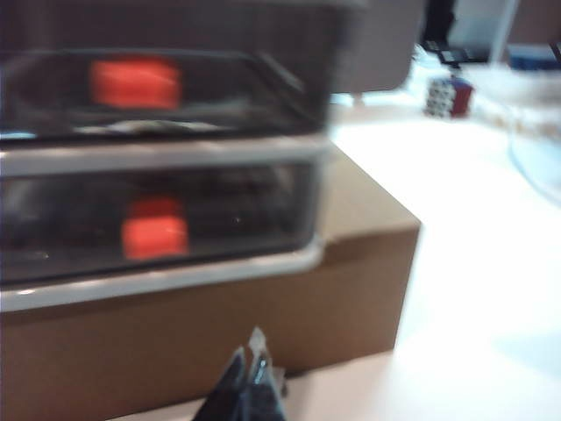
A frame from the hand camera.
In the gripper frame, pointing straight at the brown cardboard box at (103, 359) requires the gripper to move down.
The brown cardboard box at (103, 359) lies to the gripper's left.
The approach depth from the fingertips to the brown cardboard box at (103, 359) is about 0.06 m.
